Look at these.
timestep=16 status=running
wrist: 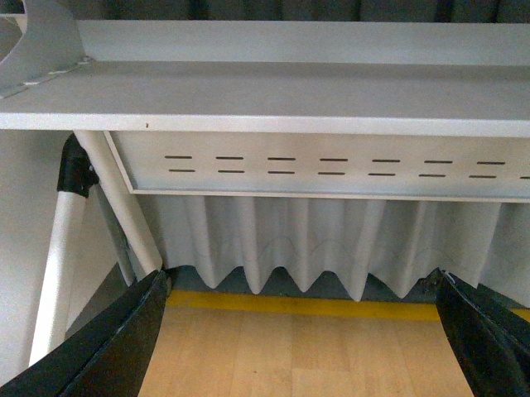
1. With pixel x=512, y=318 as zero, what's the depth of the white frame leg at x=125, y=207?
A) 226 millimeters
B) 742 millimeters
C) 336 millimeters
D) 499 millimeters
D
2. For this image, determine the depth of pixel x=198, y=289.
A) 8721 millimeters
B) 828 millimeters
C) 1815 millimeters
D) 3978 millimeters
B
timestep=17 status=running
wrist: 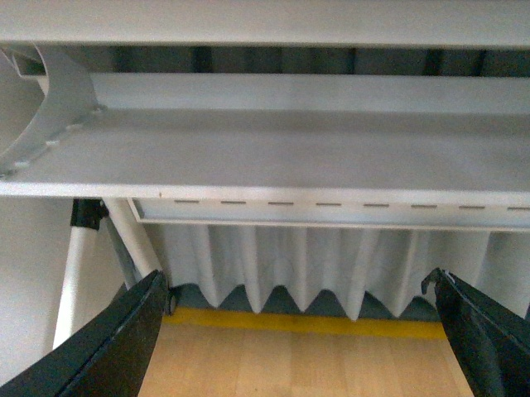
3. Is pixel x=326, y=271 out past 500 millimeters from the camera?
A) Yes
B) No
A
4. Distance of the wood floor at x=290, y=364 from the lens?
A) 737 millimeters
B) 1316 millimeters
A
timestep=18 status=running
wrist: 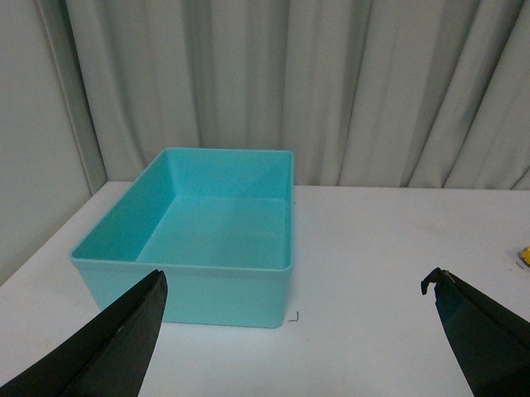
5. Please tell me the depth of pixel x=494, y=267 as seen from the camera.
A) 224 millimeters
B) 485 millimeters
B
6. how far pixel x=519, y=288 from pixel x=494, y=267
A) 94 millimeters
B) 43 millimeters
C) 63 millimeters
B
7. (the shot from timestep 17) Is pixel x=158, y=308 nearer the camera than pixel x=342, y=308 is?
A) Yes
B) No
A
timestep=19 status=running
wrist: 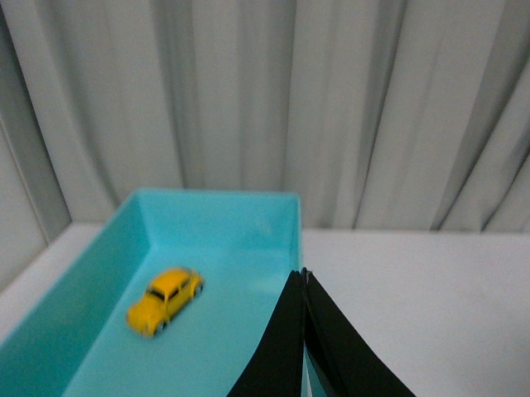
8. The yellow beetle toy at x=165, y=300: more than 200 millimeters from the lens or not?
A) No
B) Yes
B
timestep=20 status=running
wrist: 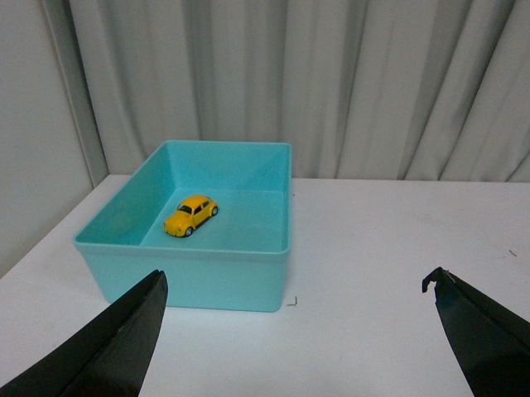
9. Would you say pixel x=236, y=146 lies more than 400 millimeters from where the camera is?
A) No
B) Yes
B
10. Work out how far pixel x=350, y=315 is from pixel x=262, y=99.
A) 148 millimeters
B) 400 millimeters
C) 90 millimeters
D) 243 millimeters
B
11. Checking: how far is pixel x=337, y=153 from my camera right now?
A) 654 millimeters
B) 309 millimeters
A
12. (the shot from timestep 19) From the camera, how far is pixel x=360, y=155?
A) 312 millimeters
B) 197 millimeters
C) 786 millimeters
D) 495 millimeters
D
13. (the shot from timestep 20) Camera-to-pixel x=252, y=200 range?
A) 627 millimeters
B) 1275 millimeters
A
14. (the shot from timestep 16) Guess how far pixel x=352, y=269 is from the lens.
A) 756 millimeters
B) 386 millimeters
A
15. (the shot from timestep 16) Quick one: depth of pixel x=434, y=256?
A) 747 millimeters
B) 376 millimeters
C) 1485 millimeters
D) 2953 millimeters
A
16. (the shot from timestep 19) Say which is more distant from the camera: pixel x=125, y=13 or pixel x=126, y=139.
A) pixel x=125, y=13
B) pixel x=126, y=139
B
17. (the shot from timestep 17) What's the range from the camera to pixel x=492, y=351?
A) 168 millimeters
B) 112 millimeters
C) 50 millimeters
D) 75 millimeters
D
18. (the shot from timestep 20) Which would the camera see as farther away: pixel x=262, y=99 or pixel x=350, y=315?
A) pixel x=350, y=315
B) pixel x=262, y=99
B
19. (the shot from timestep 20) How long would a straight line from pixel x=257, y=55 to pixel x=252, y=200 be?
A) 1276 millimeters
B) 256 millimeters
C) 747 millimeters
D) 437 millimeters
B
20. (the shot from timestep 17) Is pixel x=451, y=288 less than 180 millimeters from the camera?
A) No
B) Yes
B
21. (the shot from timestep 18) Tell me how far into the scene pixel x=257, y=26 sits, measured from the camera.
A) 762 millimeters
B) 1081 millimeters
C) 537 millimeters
C
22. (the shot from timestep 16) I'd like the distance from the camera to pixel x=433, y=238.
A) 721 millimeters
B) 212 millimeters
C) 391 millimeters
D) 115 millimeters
A
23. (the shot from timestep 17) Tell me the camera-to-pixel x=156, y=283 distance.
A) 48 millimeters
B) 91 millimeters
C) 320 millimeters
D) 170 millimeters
B
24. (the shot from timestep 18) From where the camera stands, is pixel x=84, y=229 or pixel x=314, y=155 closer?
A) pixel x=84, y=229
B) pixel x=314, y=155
A
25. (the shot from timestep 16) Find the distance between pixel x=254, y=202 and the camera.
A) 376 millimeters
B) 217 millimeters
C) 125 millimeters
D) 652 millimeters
D
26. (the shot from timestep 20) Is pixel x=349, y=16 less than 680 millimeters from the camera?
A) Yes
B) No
A
